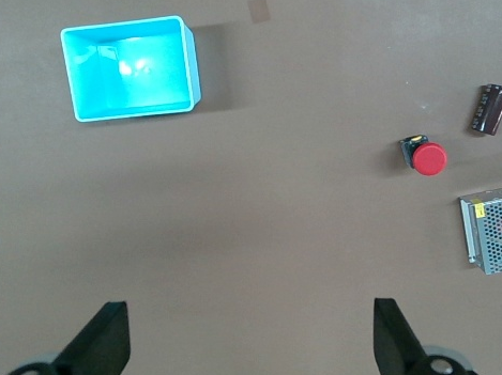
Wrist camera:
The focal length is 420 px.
1. Is the red button too wide for the jaws at an opening of 1 inch? Answer yes or no.
Yes
2. In image coordinates, must the cyan plastic bin near x=130, y=68 move up or down to reach the red button?
down
3. Compared with the cyan plastic bin near x=130, y=68, is the red button on the right or the left in the picture?
right
